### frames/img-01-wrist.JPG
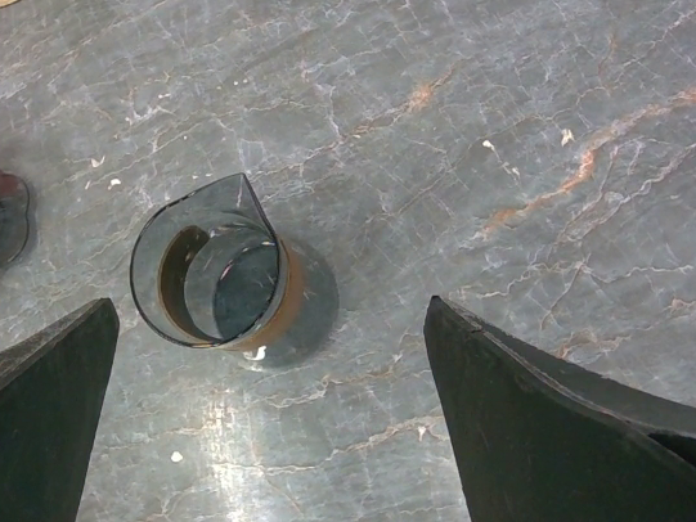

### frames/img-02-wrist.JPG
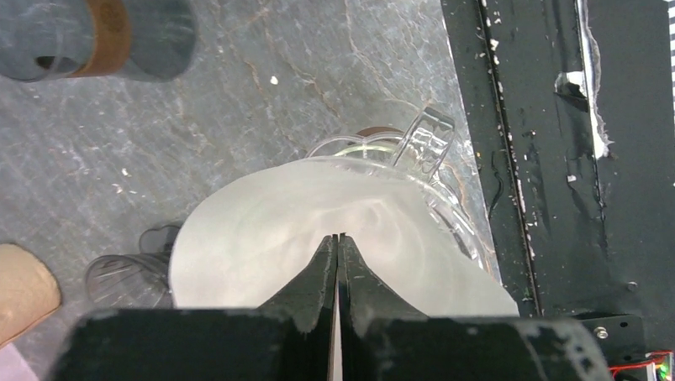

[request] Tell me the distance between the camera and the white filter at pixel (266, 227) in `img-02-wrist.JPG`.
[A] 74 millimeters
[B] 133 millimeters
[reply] B
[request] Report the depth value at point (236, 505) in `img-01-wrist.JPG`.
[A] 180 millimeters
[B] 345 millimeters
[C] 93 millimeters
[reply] B
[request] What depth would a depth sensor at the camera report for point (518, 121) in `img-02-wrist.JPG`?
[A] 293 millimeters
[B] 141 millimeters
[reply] A
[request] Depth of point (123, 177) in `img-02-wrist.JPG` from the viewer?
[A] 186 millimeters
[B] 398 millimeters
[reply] B
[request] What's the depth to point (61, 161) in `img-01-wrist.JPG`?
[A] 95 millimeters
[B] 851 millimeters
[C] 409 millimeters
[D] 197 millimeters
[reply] C
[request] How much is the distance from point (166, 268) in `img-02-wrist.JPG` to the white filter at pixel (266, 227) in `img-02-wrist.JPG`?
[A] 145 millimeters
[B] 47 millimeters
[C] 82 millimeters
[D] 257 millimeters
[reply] D
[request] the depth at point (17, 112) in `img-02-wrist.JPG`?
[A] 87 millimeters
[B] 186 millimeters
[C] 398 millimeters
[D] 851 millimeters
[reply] C
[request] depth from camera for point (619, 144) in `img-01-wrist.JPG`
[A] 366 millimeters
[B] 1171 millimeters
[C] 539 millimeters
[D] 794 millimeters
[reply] A
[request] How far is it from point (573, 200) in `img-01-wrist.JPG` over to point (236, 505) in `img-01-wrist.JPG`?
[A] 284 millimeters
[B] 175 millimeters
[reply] A
